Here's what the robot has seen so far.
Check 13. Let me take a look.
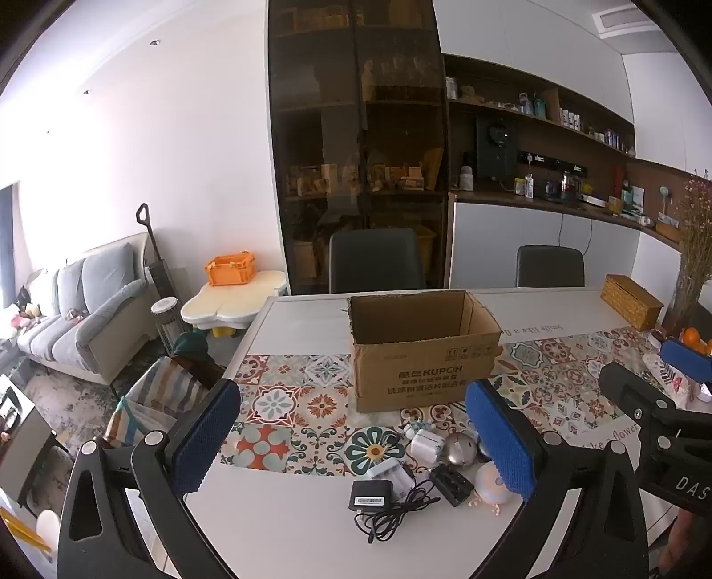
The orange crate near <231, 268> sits 154.0 centimetres from the camera.
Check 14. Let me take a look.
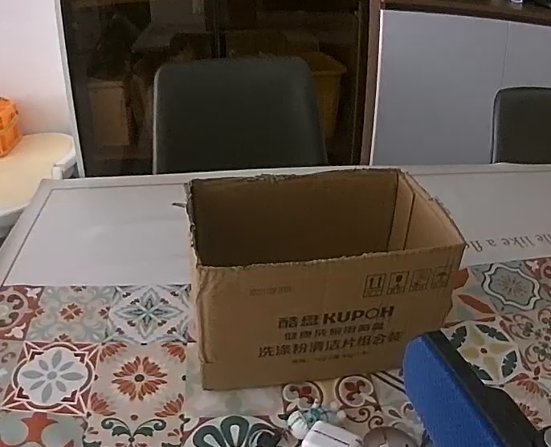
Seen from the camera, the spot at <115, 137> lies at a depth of 143.7 centimetres.
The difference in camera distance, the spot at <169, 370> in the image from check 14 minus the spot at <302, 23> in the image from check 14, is -86.9 centimetres.
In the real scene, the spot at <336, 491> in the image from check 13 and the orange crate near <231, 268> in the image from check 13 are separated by 149.5 centimetres, point to point.
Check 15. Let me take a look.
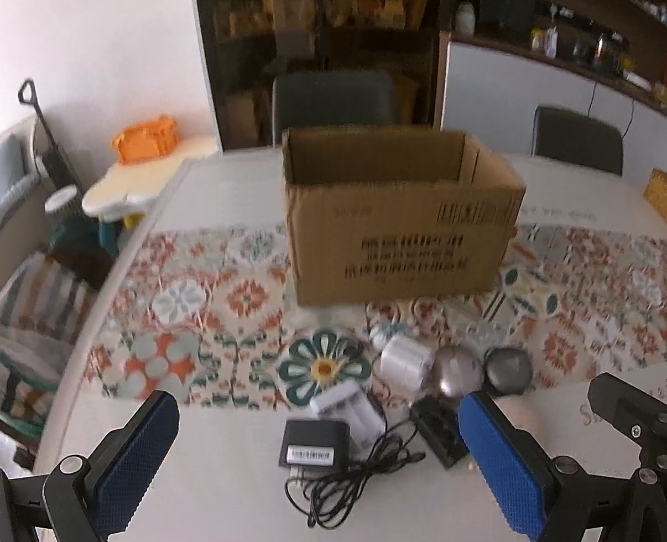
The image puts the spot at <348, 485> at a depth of 24.0 centimetres.
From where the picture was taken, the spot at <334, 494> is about 23.9 centimetres away.
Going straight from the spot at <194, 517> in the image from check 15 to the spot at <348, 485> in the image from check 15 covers 14.6 centimetres.
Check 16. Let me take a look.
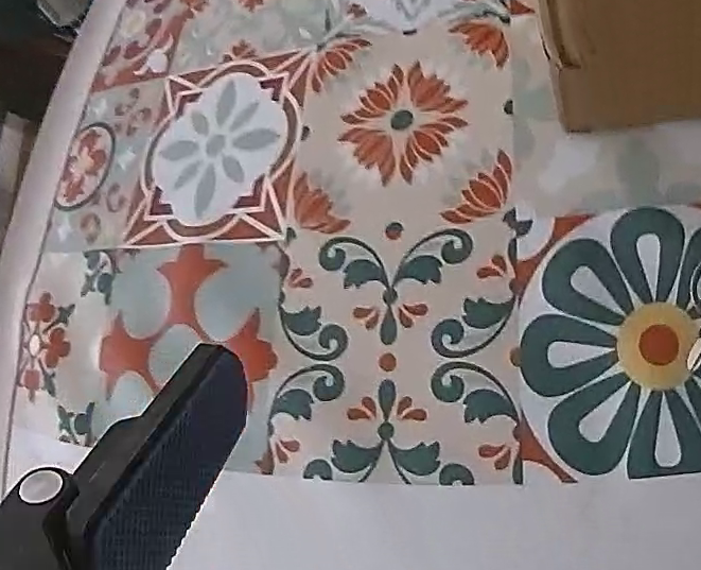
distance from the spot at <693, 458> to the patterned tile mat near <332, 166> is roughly 17.6 centimetres
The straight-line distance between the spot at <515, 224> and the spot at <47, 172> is 26.3 centimetres.
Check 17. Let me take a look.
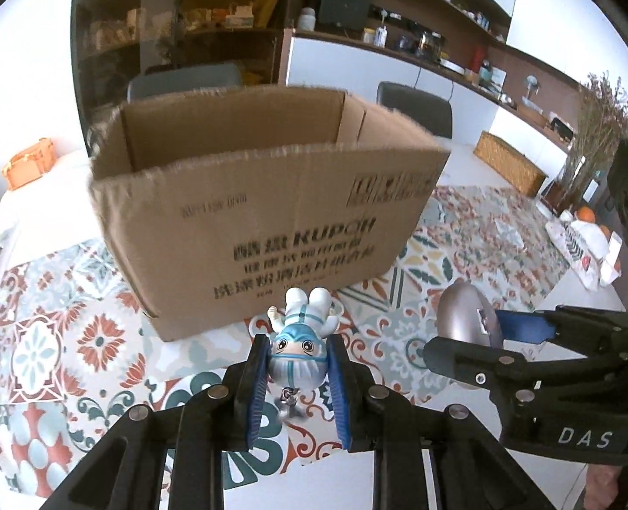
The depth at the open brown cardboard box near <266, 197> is 13.2 centimetres.
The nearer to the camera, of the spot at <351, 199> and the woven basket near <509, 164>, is the spot at <351, 199>.
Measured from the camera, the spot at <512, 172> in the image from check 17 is 64.8 centimetres away.
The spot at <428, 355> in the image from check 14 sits 10.5 centimetres from the camera.
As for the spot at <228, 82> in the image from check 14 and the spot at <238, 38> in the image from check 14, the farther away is the spot at <238, 38> in the image from check 14.
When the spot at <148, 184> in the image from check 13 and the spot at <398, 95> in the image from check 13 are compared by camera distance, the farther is the spot at <148, 184> in the image from check 13.
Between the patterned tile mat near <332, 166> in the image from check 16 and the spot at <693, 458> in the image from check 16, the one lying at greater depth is the patterned tile mat near <332, 166> in the image from check 16.
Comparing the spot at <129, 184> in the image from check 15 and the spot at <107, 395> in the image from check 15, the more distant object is the spot at <129, 184> in the image from check 15.
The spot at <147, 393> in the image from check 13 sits 40.5 centimetres from the camera.
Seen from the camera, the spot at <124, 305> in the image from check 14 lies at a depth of 55.2 centimetres.
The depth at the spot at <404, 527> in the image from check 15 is 21.0 centimetres.
